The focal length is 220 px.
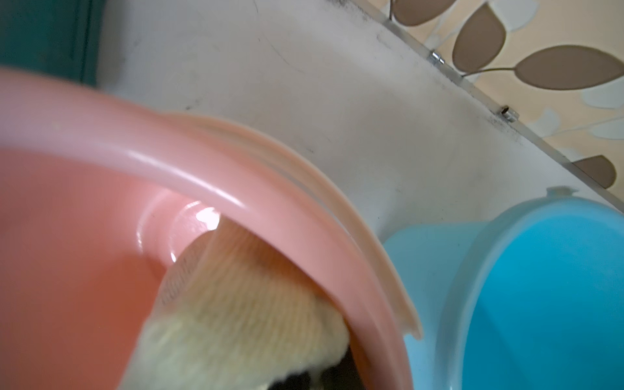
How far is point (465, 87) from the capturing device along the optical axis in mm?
388

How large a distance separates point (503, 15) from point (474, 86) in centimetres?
11.6

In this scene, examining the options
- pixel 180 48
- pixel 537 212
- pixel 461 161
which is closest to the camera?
pixel 537 212

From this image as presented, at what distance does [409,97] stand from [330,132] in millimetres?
153

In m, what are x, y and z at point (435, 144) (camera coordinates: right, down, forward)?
(0.199, -0.073, 0.360)

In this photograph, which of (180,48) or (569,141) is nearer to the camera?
(180,48)

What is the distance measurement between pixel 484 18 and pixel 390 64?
128 mm

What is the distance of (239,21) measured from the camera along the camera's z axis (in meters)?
0.310

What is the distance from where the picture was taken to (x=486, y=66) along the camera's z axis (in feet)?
1.176

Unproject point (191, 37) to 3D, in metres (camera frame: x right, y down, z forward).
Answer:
(-0.165, -0.193, 0.292)

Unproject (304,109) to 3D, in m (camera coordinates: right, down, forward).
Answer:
(-0.015, -0.111, 0.316)

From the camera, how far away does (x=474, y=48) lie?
0.341 m

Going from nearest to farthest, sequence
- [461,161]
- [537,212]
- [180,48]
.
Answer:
[537,212], [180,48], [461,161]

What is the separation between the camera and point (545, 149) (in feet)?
1.375

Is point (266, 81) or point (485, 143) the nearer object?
point (266, 81)

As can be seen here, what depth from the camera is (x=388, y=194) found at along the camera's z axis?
332 millimetres

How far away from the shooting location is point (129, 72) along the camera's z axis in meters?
0.269

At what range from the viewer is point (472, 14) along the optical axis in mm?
304

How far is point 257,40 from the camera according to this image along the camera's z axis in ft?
1.025

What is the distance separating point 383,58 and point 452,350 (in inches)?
14.63

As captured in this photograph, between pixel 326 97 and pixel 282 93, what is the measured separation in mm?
65

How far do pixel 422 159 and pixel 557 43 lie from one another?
0.711 feet
